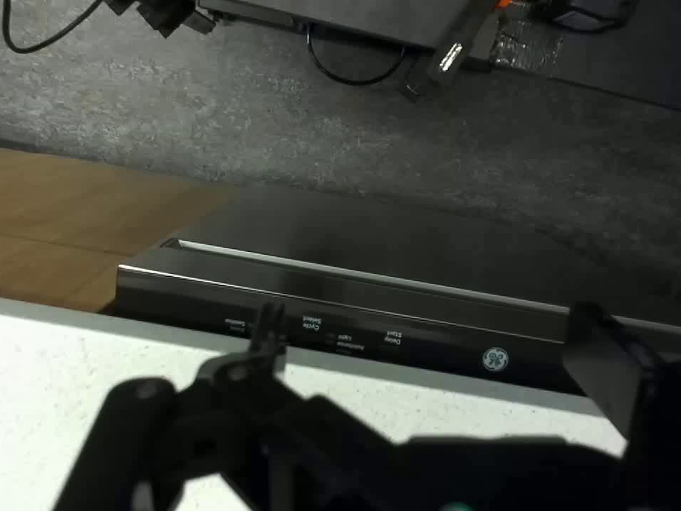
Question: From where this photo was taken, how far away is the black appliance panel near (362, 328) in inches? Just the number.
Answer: 16.8

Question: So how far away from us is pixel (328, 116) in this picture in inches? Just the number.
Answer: 41.9

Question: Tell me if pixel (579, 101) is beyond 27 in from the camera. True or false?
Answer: True.

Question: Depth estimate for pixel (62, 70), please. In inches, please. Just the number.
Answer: 41.2

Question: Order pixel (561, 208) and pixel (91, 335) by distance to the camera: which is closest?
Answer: pixel (91, 335)

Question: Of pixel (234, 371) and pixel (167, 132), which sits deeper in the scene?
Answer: pixel (167, 132)

